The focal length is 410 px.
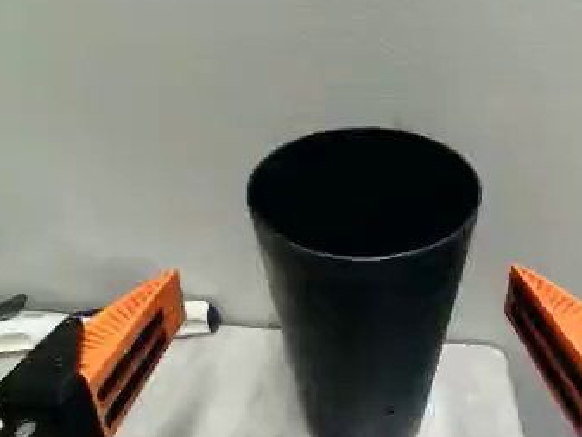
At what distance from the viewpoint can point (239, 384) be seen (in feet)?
0.928

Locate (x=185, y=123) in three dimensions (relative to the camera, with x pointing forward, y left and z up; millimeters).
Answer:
(225, 55, 51)

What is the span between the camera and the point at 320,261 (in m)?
0.129

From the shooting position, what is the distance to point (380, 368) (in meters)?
0.163

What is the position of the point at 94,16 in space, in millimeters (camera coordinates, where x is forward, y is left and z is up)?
(200, 93, 96)

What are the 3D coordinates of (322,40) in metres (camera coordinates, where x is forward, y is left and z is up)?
(0.180, -0.014, 0.081)

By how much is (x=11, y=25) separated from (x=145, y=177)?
9.8cm

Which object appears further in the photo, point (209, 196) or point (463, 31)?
point (209, 196)

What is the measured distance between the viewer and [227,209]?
256 mm

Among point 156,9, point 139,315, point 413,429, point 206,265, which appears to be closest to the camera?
point 139,315

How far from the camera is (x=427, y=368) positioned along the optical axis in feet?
0.589

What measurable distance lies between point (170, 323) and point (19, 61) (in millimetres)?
161

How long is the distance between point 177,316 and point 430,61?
0.525ft

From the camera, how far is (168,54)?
203 millimetres

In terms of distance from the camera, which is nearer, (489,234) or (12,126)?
(489,234)

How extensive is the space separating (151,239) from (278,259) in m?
0.167

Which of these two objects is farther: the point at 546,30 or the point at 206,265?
the point at 206,265

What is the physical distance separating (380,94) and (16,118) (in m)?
0.207

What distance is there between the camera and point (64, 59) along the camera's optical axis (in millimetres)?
219

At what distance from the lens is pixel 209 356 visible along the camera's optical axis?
302 mm

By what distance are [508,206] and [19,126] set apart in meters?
0.279

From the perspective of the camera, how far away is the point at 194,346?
0.309m

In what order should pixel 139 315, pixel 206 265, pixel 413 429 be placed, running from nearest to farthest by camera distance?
pixel 139 315 < pixel 413 429 < pixel 206 265
